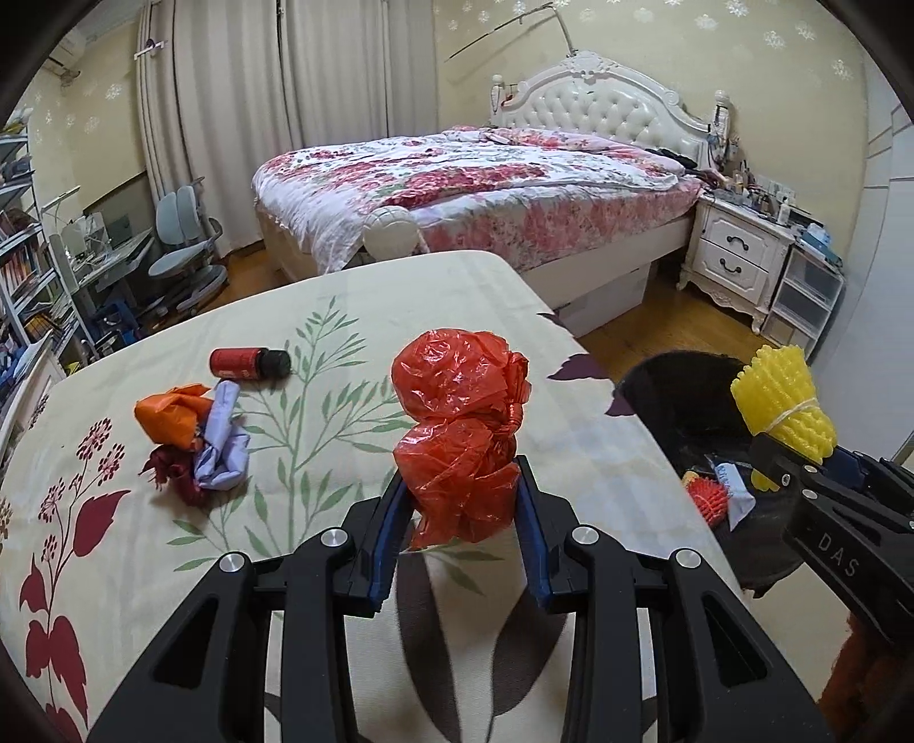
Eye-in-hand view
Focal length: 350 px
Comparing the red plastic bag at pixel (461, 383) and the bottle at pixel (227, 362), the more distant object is the bottle.
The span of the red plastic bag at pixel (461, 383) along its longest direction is 6.8cm.
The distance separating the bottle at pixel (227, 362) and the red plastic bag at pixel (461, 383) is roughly 20.7cm.
